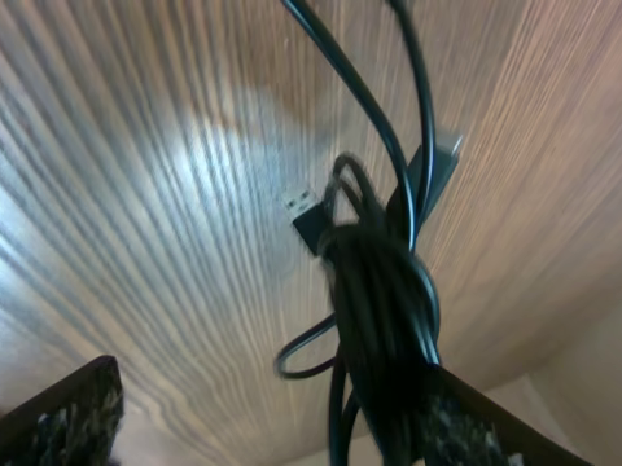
The spot at pixel (477, 51) — depth?
A) 25.1 in
B) 46.4 in
C) 7.3 in
D) 13.6 in
C

Of the two, the spot at pixel (62, 278) and the spot at pixel (460, 21), which is closest to the camera?
A) the spot at pixel (62, 278)
B) the spot at pixel (460, 21)
B

What's the z-distance of the spot at pixel (551, 97) from the camera?
A) 9.0 in
B) 17.5 in
A

Where along the depth axis is the spot at pixel (141, 25), counting from the camera?
A) 5.0 in
B) 9.1 in
A

I want to know how far the spot at pixel (537, 361) is from the camera.
A) 7.9 in
B) 15.9 in
C) 31.8 in
C

